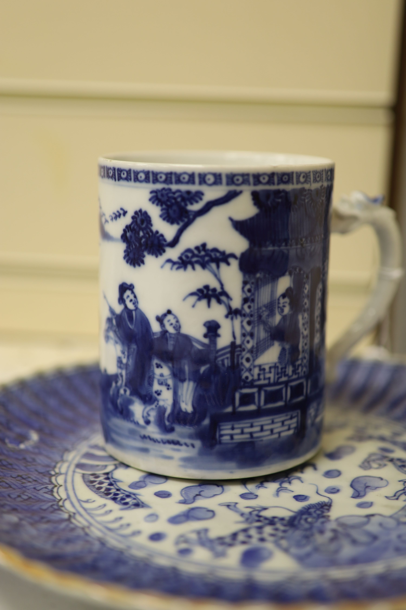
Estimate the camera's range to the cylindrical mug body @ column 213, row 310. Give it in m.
Roughly 0.313 meters
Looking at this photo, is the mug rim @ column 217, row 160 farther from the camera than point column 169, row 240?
Yes
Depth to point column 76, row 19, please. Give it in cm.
Roughly 49.4 centimeters
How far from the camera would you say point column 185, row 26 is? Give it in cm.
Roughly 48.6 centimeters
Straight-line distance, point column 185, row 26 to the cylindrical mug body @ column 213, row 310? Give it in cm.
Roughly 23.0 centimeters
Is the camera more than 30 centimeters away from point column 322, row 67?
Yes
